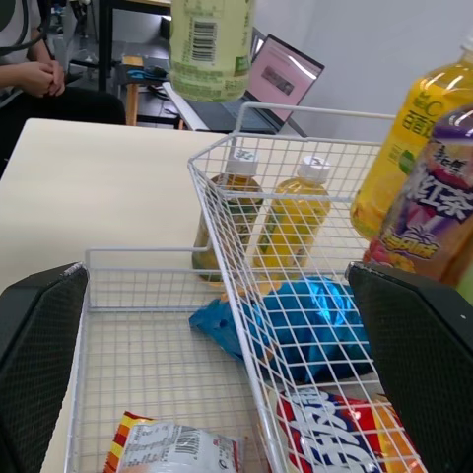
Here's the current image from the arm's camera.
Would a student be correct in claiming the camera is closer to the bottle cap seen at [314, 169] than to the laptop?
A: no B: yes

B: yes

Seen from the camera, does reaching the laptop from its left put the hand between the small yellow bottle seen at [203, 260] and the laptop?
A: yes B: no

A: yes

In a depth map coloured red for near and blue for far, would the laptop be bluer than the small yellow bottle seen at [203, 260]?
A: yes B: no

A: yes

If pixels are streamed from the bottom row upward, does the bottle cap seen at [314, 169] arrive before the small yellow bottle seen at [203, 260]?
A: yes B: no

B: no

If the small yellow bottle seen at [203, 260] slid into the laptop, which way would the laptop get knocked from the camera's view, right or left?
A: right B: left

A: right

